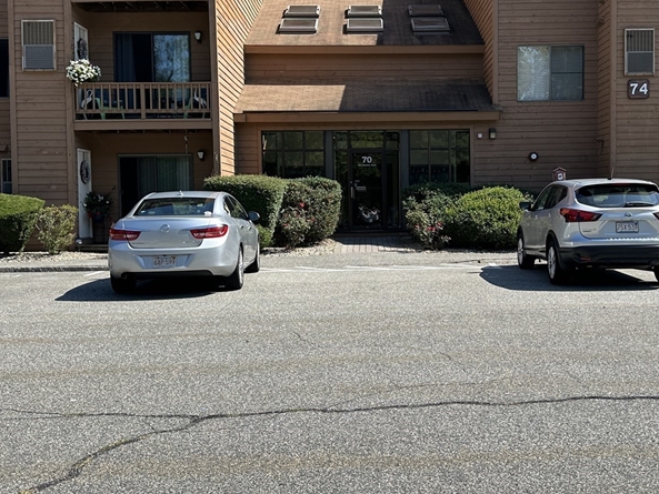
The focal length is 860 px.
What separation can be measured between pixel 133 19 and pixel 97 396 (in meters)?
18.1

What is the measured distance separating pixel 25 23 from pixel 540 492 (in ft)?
64.5

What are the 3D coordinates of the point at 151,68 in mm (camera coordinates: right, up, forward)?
(-4628, 4688, 22931)

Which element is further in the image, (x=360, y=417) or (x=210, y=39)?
(x=210, y=39)

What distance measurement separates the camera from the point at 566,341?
26.7 ft

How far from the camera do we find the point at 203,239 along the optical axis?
12.0 meters

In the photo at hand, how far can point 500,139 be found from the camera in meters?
22.6

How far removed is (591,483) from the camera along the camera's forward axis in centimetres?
438

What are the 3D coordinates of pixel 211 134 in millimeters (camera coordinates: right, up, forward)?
(-3025, 2908, 22584)

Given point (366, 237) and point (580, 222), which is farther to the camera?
point (366, 237)

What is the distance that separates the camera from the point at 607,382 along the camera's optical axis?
21.2ft

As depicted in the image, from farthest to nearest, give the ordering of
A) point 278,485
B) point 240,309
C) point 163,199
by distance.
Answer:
point 163,199, point 240,309, point 278,485

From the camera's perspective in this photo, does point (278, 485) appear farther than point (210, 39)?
No

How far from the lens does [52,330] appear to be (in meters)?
9.57

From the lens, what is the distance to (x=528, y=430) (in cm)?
533

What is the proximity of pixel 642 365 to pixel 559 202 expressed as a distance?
5.84 metres

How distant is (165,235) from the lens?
11968mm

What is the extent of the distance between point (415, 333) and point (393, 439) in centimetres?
359

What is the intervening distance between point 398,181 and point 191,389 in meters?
17.2

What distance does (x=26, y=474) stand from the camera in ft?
15.7

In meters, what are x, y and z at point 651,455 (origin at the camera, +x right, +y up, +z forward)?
(1.81, -1.18, 4.77)

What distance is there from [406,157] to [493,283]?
10726 millimetres

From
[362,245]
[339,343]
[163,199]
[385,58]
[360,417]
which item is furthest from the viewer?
[385,58]
